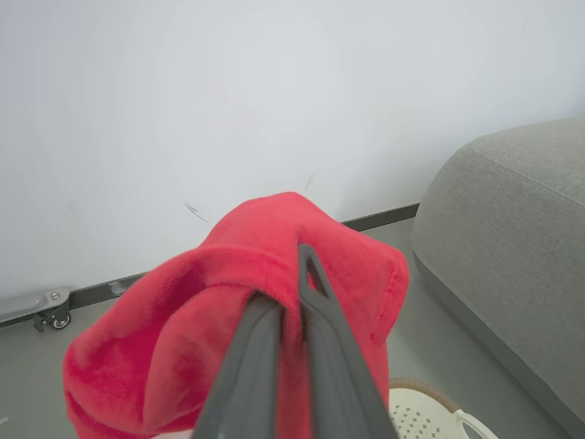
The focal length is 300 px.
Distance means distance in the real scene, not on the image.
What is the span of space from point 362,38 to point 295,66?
14.1 centimetres

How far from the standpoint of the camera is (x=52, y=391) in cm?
50.5

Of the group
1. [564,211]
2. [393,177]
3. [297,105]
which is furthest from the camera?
[393,177]

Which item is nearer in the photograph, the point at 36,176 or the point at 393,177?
the point at 36,176

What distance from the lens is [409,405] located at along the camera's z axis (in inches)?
13.84

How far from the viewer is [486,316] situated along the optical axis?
45.8 cm

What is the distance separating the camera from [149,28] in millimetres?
465

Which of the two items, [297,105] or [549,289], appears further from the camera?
[297,105]

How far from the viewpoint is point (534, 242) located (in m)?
0.37

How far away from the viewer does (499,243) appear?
41.7 centimetres

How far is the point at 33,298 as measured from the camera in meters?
0.59

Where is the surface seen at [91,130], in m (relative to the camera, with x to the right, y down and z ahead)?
(-0.344, -0.153, 0.509)

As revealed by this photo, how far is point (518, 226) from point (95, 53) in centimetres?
67.1

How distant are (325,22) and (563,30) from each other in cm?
64.3

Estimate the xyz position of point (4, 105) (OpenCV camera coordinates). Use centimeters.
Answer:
(-44.8, -17.8, 45.1)

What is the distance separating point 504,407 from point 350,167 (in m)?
0.56

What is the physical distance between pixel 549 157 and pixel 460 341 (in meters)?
0.37

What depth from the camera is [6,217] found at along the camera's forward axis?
1.732 feet

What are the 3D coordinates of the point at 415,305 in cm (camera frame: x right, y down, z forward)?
(27.3, 19.1, 64.4)

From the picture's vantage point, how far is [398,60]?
2.027 ft

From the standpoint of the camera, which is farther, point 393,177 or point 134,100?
point 393,177

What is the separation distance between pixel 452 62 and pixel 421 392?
0.67 m

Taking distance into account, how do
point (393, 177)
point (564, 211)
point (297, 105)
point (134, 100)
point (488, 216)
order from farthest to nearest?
point (393, 177), point (297, 105), point (134, 100), point (488, 216), point (564, 211)
